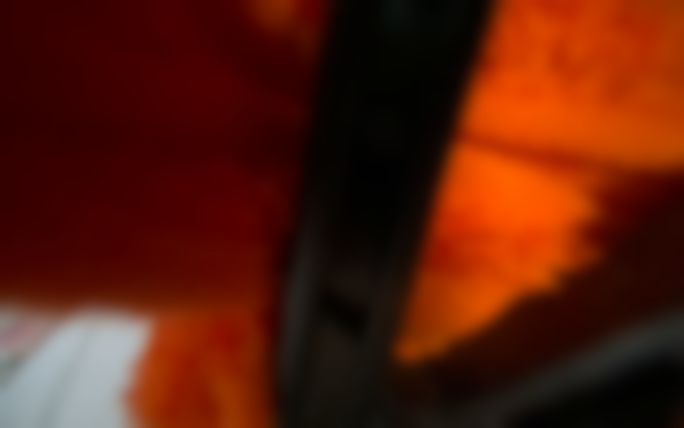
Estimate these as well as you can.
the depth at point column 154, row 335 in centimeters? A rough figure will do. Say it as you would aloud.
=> seven centimetres
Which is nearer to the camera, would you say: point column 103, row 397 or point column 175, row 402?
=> point column 175, row 402
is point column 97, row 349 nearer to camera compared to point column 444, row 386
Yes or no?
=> no
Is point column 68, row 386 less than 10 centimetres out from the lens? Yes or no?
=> no
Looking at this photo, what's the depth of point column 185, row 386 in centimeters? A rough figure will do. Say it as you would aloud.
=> eight centimetres
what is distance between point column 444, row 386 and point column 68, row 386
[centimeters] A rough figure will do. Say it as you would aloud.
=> fifty-two centimetres
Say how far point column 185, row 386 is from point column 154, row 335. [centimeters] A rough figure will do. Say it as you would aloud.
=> two centimetres
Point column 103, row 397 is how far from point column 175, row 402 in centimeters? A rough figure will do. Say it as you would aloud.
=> thirty-nine centimetres
